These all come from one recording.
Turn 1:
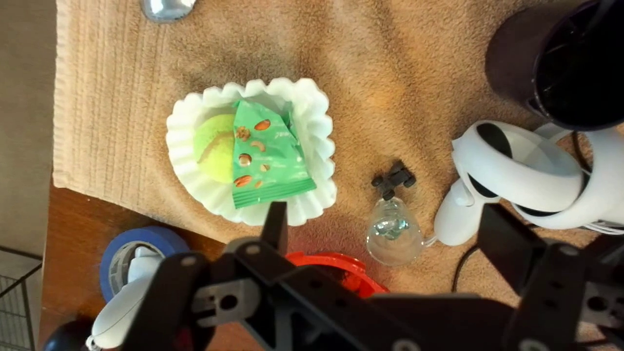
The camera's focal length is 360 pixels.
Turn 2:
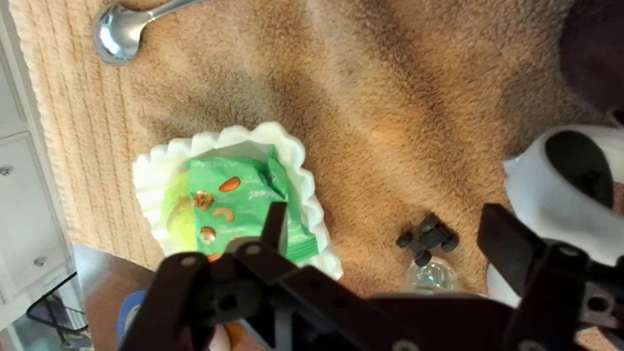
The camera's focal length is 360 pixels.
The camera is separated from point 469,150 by 21.9 cm.
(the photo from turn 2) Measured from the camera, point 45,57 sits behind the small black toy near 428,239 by 5.9 cm.
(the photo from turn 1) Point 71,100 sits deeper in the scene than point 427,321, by 29.0 cm.
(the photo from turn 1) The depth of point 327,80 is 33.5 cm.
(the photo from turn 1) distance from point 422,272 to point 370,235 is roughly 10.2 cm
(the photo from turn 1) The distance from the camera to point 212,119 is 31.1 cm.
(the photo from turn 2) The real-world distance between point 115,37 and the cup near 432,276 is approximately 28.1 cm.
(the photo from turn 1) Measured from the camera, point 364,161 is 35.8 cm away.
